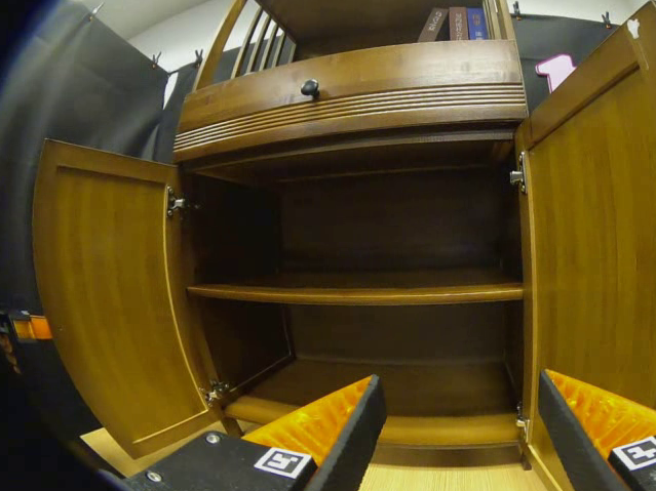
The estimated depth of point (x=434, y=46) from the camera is 14.3 in.
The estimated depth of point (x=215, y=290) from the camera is 20.3 in.
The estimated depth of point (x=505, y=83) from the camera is 12.7 in.
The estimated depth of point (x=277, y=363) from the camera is 31.4 in.
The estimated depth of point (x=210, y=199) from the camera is 23.9 in.
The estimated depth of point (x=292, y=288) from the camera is 20.2 in.
